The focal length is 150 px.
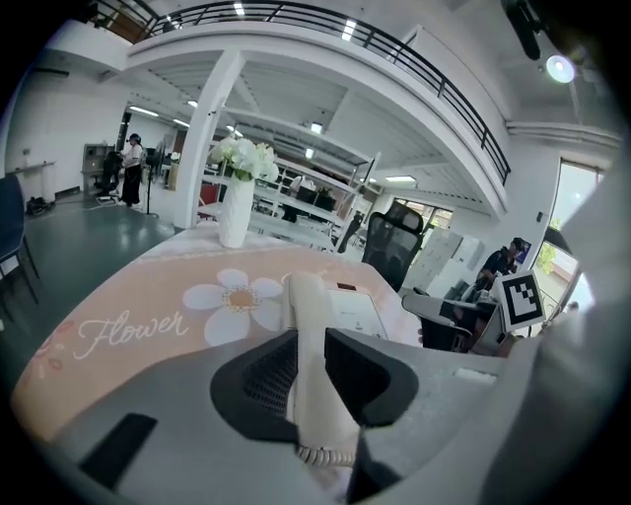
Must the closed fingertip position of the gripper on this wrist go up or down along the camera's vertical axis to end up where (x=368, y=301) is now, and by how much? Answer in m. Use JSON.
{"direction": "down", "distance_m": 0.030}

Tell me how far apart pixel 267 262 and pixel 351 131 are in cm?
381.1

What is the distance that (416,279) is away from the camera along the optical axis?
3.498m

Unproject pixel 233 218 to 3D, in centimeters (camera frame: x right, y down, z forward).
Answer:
(-19.8, -8.7, 33.0)

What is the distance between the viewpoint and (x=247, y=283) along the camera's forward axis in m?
0.278

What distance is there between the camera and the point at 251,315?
217mm

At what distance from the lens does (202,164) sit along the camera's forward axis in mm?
1438

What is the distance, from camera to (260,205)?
4418 mm

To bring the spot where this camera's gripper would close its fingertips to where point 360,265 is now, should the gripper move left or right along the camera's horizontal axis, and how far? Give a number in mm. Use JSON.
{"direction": "right", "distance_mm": 180}

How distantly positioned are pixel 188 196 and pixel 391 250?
92.06 inches

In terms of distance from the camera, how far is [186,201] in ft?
4.919

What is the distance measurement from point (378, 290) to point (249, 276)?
0.384m

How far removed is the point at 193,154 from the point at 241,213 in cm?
189.1

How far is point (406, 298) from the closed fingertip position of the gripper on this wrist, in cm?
14.2

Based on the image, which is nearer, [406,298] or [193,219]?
[406,298]

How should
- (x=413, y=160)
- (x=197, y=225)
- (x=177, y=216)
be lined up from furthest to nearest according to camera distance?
(x=413, y=160), (x=177, y=216), (x=197, y=225)

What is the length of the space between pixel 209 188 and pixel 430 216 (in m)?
5.757

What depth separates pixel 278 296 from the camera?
27.8 cm

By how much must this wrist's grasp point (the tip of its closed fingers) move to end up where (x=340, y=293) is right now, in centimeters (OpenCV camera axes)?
(3.6, 1.3, 13.4)

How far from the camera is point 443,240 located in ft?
9.928

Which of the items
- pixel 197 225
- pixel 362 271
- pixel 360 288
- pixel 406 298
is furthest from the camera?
pixel 362 271

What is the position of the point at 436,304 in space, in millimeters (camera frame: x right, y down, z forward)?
(151, 62, 149)

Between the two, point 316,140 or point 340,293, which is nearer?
point 340,293

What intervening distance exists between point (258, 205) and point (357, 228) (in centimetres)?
322.9

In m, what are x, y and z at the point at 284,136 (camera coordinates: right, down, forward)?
(-0.459, -1.790, 1.890)

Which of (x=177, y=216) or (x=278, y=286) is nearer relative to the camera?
(x=278, y=286)

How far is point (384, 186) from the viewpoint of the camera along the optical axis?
4787 mm
